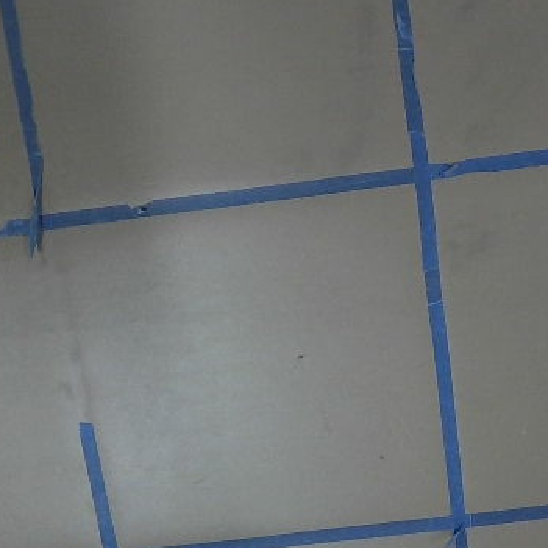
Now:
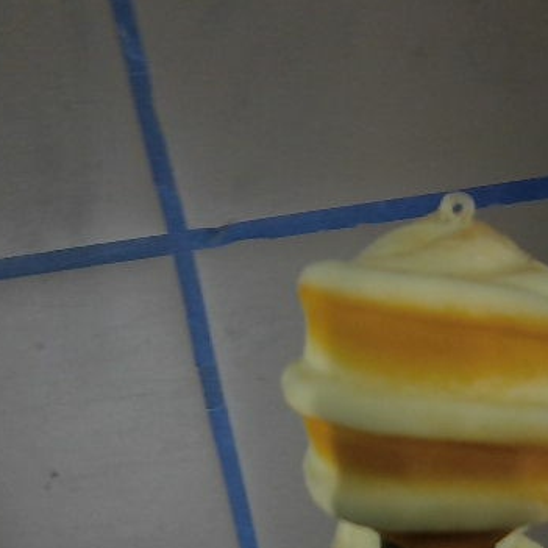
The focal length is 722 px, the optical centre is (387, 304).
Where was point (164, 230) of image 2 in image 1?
[411, 164]
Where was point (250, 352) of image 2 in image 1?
[465, 259]
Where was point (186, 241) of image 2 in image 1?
[426, 172]
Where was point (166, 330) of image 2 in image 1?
[403, 240]
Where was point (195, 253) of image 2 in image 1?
[432, 182]
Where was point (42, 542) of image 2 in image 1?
[285, 412]
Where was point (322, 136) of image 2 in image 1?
[533, 98]
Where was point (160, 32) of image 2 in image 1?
[423, 19]
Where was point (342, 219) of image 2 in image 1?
[543, 159]
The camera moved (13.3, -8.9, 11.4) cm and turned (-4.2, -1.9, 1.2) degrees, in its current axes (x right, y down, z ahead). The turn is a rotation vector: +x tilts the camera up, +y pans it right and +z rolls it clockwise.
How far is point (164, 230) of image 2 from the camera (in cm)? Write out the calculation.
In image 1: (411, 164)
Lens distortion: small
Corrected for the turn = (411, 164) rotated by (4.2, 1.9, -1.2) degrees = (432, 107)
Disparity in x = 432 − 164 = 268 px
Pixels from centre = 432 − 387 = 45 px
Depth = (focal length × move right − pixels from centre × move ahead) ÷ disparity = (722 × 13.3 − 45 × 11.4) ÷ 268 = (9602.6 − 513) ÷ 268 = 9089.6 ÷ 268 = 33.9 cm
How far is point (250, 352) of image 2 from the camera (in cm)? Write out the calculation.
In image 1: (465, 259)
Lens distortion: small
Corrected for the turn = (465, 259) rotated by (4.2, 1.9, -1.2) degrees = (488, 203)
Disparity in x = 488 − 250 = 238 px
Pixels from centre = 488 − 387 = 101 px
Depth = (focal length × move right − pixels from centre × move ahead) ÷ disparity = (722 × 13.3 − 101 × 11.4) ÷ 238 = (9602.6 − 1151.4) ÷ 238 = 8451.2 ÷ 238 = 35.5 cm
